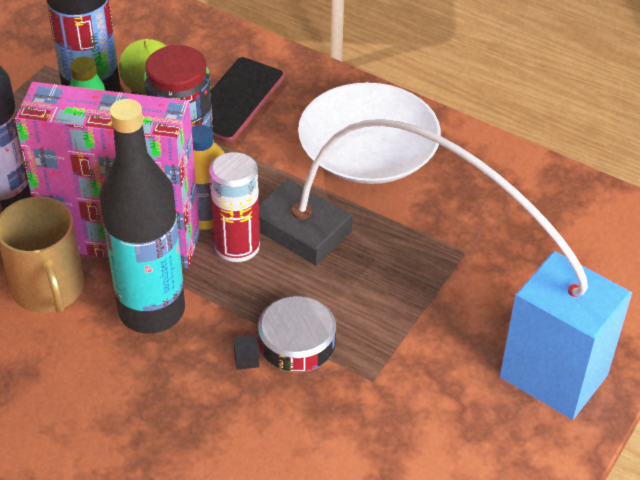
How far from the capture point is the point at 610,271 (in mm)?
1542

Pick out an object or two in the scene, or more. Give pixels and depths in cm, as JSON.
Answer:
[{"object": "mug", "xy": [46, 268], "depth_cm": 141.9}, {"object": "bowl", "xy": [368, 145], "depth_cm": 167.2}]

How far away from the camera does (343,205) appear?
5.272 feet

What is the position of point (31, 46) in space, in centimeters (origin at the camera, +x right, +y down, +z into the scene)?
(-39.2, -26.3, 179.9)

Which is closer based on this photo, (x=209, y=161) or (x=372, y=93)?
(x=209, y=161)

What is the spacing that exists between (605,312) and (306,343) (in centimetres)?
31.9

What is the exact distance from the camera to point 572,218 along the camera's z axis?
1598mm

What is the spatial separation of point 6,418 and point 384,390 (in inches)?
15.80

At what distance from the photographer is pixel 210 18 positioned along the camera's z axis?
184.4cm

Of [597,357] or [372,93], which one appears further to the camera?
[372,93]

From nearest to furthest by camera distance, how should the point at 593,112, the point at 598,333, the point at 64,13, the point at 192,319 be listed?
the point at 598,333 < the point at 192,319 < the point at 64,13 < the point at 593,112

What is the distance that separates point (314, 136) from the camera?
5.446 feet

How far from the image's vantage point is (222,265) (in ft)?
5.05

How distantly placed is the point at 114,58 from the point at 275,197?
0.30 metres

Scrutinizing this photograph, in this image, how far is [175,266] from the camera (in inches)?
55.96

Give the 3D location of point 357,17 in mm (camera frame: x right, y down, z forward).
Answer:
(92, -547, 3261)

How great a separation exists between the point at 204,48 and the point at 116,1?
0.538 feet

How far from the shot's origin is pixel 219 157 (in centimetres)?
146.9
